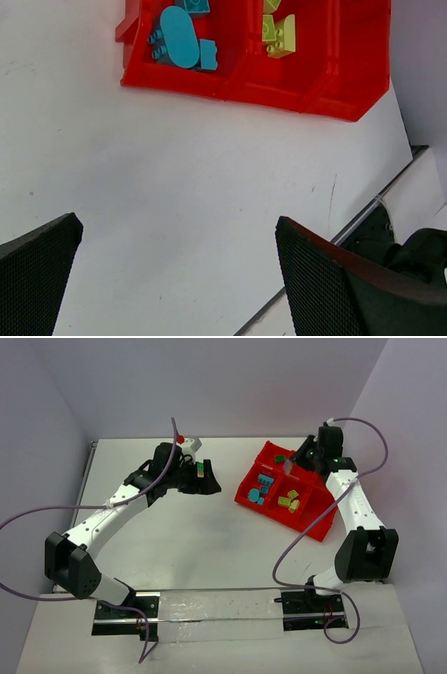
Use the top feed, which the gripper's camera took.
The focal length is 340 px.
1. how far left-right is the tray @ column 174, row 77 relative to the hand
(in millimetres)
Approximately 13 millimeters to the left.
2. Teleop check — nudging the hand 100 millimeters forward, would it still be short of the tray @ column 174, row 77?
Yep
